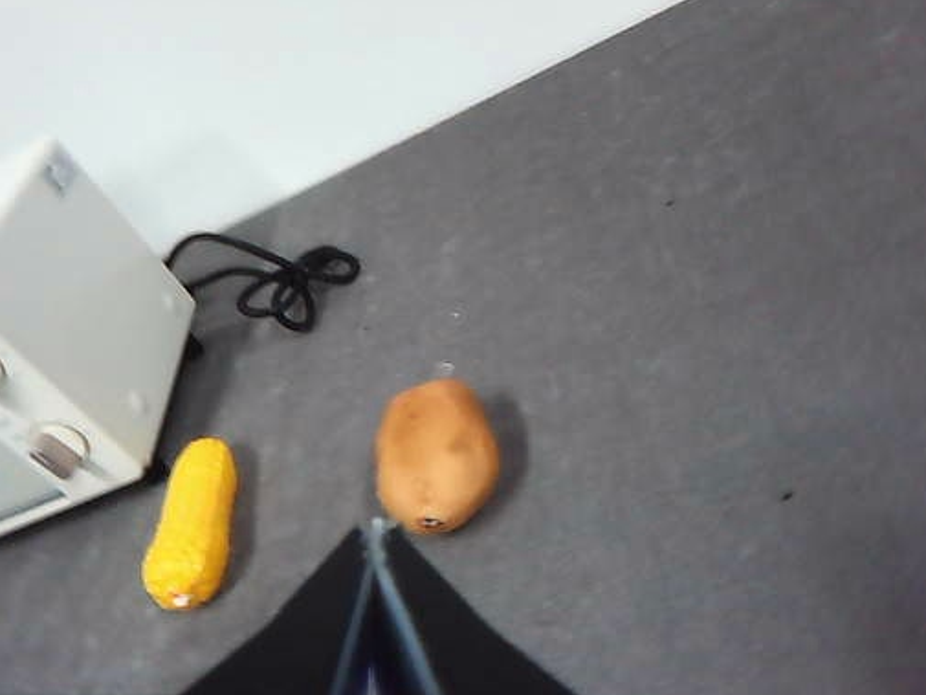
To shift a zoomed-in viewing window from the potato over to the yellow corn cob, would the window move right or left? left
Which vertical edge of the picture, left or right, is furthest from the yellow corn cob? right
